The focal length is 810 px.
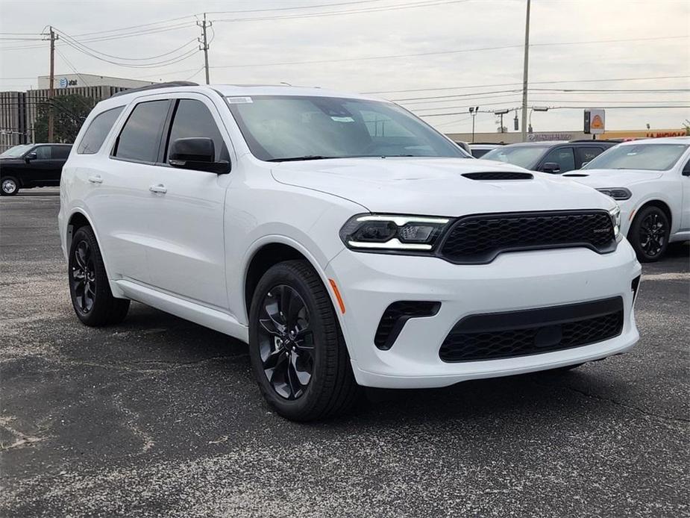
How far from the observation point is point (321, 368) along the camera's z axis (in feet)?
12.4

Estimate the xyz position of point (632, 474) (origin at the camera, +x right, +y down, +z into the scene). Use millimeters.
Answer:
(1202, 898, 3391)

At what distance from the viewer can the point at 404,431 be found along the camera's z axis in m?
3.89

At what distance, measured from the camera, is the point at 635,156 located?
36.3 ft

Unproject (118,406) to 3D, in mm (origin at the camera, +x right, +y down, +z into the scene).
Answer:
(-1208, 785, 4328)

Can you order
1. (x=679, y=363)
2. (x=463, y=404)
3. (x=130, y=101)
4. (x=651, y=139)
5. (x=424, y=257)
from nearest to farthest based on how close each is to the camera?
(x=424, y=257), (x=463, y=404), (x=679, y=363), (x=130, y=101), (x=651, y=139)

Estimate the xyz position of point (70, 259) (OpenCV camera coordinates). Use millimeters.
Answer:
(-2219, 3, 6566)

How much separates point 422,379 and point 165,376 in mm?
1971

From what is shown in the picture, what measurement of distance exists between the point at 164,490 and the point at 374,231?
140 cm

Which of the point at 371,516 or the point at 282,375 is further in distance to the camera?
the point at 282,375

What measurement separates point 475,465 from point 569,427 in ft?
2.33

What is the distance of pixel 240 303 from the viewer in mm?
4441

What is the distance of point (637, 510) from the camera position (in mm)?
3062

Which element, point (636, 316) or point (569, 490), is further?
point (636, 316)

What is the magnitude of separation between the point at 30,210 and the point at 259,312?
1771 centimetres

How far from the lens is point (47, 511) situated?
3.08 meters

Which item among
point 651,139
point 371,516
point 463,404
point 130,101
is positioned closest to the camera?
point 371,516

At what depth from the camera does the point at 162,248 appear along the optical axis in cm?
516

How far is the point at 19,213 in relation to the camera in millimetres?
19141

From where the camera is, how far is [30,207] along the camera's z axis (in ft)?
71.1

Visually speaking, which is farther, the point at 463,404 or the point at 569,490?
the point at 463,404

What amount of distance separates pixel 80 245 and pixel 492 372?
156 inches

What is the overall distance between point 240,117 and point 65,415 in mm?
1947
